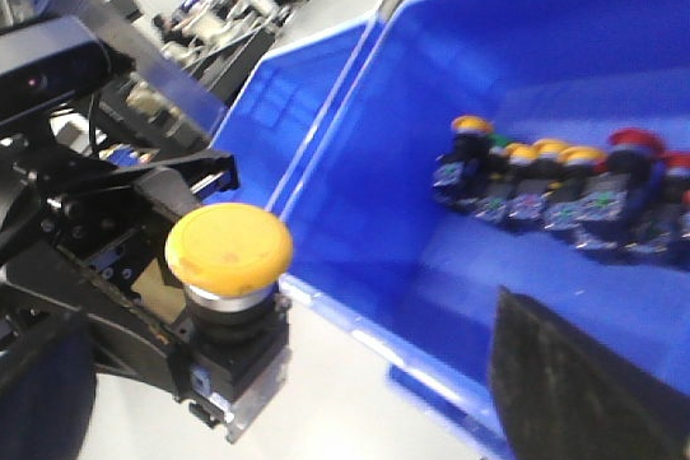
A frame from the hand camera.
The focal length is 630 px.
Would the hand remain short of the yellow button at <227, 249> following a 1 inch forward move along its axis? yes
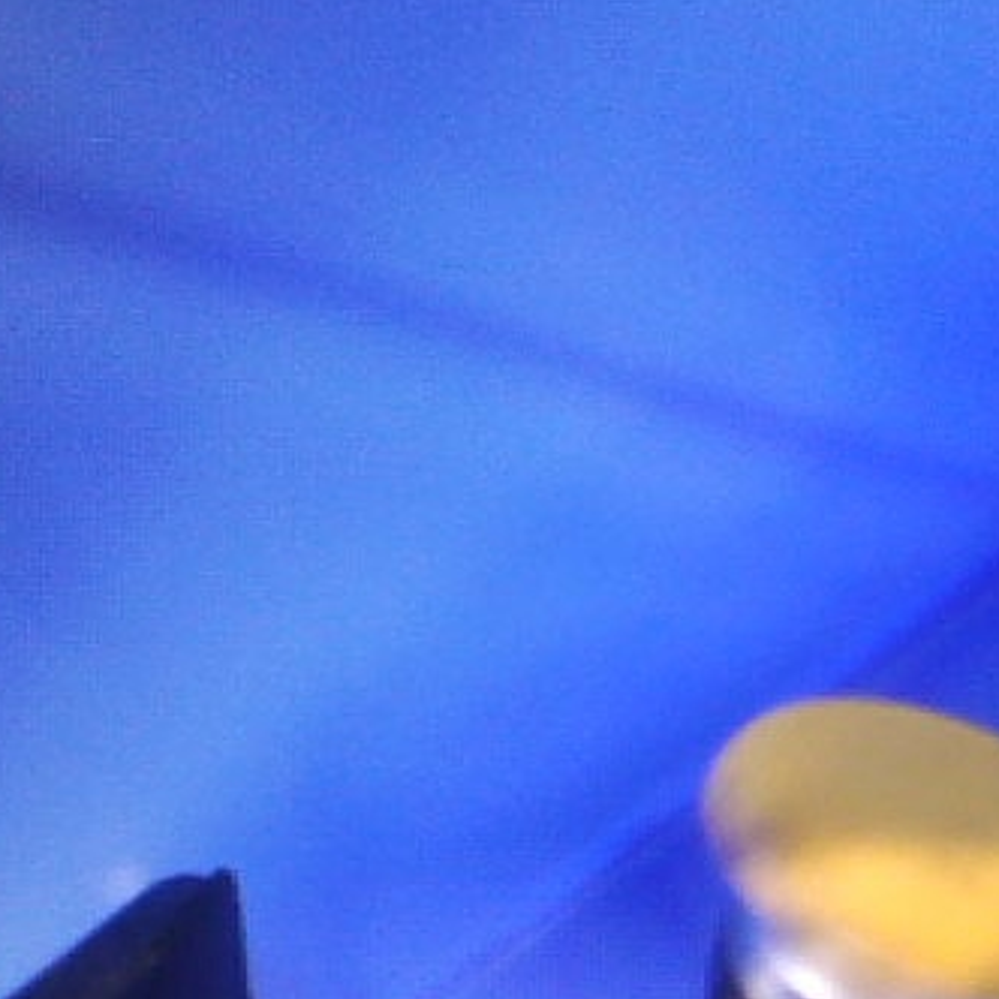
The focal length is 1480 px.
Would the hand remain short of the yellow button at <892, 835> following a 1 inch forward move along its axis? no
